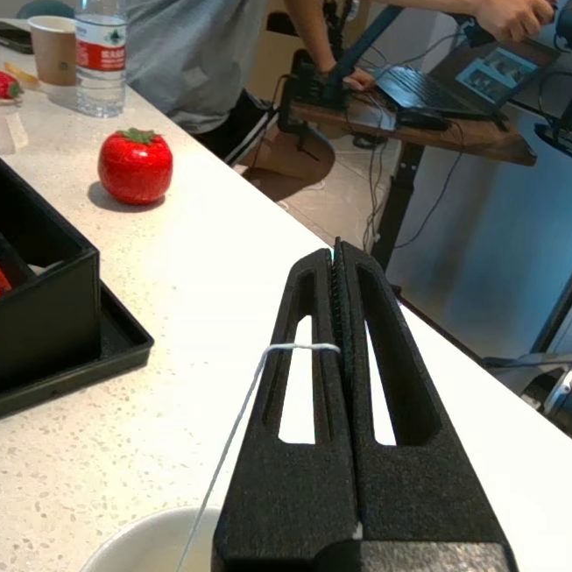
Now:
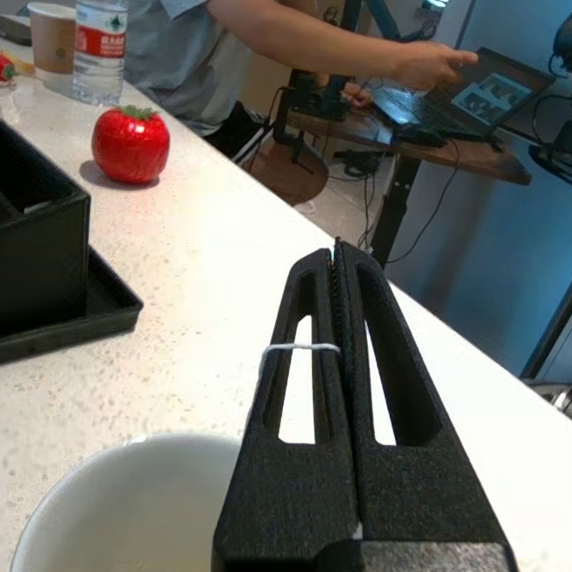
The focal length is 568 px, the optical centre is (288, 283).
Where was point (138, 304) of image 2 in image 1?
[150, 340]
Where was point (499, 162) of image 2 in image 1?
[504, 143]
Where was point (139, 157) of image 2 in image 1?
[144, 180]
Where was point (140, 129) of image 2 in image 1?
[143, 154]
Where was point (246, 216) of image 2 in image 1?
[250, 232]
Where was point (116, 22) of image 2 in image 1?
[115, 35]
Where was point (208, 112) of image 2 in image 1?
[211, 104]
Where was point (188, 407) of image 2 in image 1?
[199, 440]
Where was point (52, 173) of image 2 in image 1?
[63, 227]
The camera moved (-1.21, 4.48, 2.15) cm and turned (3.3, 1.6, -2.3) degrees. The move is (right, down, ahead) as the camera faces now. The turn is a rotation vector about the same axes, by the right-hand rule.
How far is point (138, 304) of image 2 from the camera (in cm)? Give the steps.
Match in image 1: (150, 340)
Lens distortion: small
Corrected for the turn = (150, 340) rotated by (-3.3, -1.6, 2.3) degrees = (129, 368)
Parallax in y = 368 - 304 = 64 px
Pixels from centre = 368 - 283 = 85 px
Depth = (focal length * move down - pixels from centre * move ahead) / parallax = (568 * 4.48 - 85 * 2.15) / 64 = (2544.64 - 182.75) / 64 = 2361.89 / 64 = 36.9 cm
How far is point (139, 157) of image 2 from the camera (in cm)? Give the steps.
Match in image 1: (144, 180)
Lens distortion: small
Corrected for the turn = (144, 180) rotated by (-3.3, -1.6, 2.3) degrees = (132, 207)
Parallax in y = 207 - 157 = 50 px
Pixels from centre = 207 - 283 = -76 px
Depth = (focal length * move down - pixels from centre * move ahead) / parallax = (568 * 4.48 - (-76) * 2.15) / 50 = (2544.64 - (-163.4)) / 50 = 2708.04 / 50 = 54.2 cm
